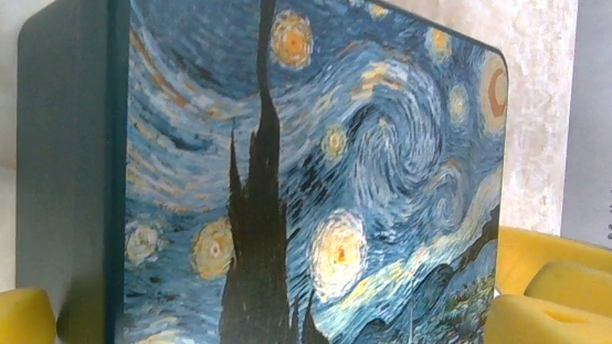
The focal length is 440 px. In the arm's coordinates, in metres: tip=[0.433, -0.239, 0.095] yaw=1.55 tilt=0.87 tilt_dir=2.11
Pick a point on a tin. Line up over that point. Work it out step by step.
Tin: at (306, 162)
Going straight down, the gripper lands at: (265, 311)
Error right in the picture ≈ 0.011 m
Error up in the picture ≈ 0.033 m
Picture right, in the arm's axes = (cos(yaw), sin(yaw)) = (cos(1.55), sin(1.55)) = (0.021, 1.000)
Picture up, in the arm's axes = (-sin(yaw), cos(yaw)) = (-1.000, 0.021)
Move = error right × picture right + error up × picture up = 0.011 × (0.021, 1.000) + 0.033 × (-1.000, 0.021) = (-0.033, 0.012) m
New position = tip + move = (0.433, -0.239) + (-0.033, 0.012) = (0.400, -0.227) m
Distance to move = √((-0.033)² + 0.012²) = 0.035 m
Already lined up (within 0.02 m)? 0.035 ≥ 0.02, so no
